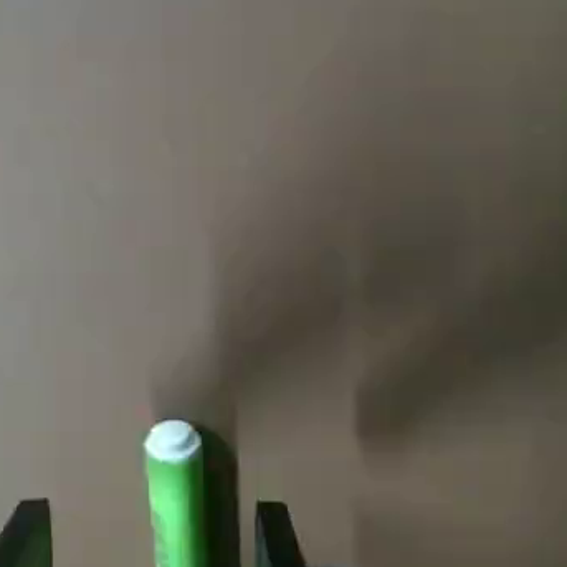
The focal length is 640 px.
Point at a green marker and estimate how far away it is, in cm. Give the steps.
Pixel: (172, 447)
Endpoints: (156, 559), (206, 556)
Span in the image = √((206 - 156)² + (559 - 556)²) = 50 px
Physical span ≈ 1.4 cm
Depth = focal length × physical span / span in the image = 640 × 1.4 / 50 = 17.9 cm
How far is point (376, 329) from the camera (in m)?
0.164
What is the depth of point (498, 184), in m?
0.150
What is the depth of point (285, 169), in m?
0.150
